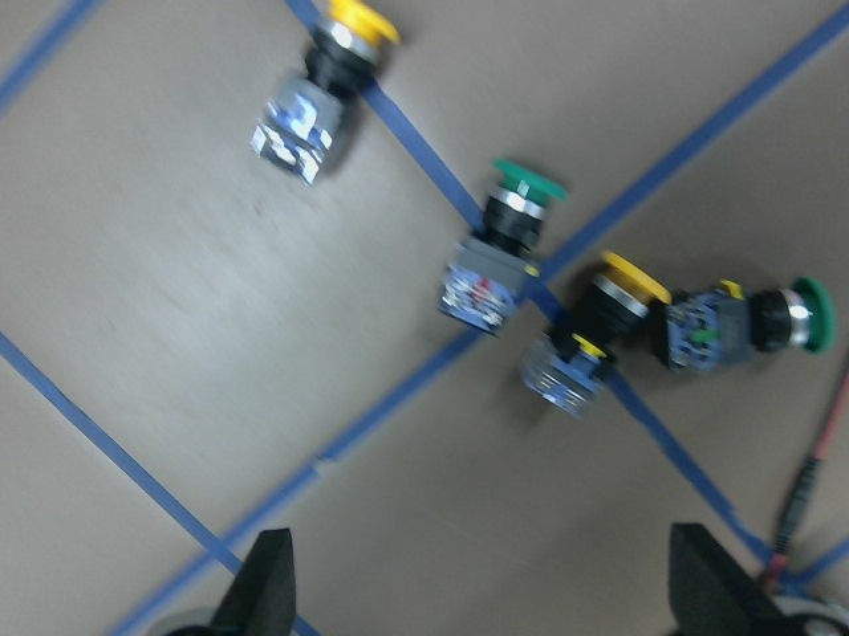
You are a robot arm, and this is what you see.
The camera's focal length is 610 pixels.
hand lateral shift for the green cap at (x=809, y=288): right by 17 cm
camera depth of the green cap at (x=809, y=288): 30 cm
Tool tip up/down in camera frame to the green cap at (x=809, y=288): up
